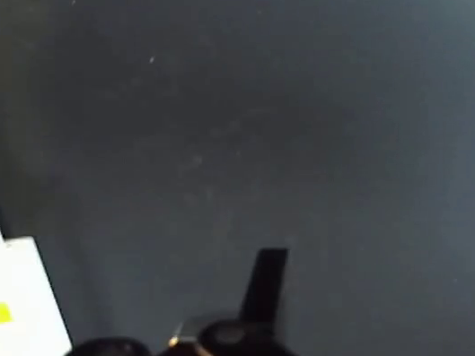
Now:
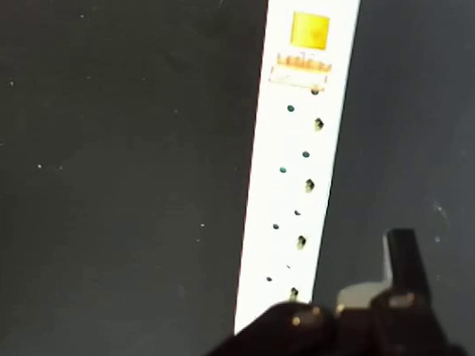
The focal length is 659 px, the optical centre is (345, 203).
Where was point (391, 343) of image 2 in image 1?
on the gripper
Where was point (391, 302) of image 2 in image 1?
on the gripper
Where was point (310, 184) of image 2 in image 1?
out of view
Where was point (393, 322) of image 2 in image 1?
on the gripper
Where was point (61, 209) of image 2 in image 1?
out of view
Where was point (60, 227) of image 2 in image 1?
out of view
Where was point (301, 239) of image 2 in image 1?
out of view
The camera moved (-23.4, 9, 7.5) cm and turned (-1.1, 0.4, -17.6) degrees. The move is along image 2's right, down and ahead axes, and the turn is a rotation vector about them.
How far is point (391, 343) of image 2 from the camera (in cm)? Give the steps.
Same point in image 1: it moves with the camera, so can't triangulate
Estimated depth ≈ 11.1 cm
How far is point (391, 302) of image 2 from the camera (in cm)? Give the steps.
Same point in image 1: it moves with the camera, so can't triangulate
Estimated depth ≈ 12.7 cm
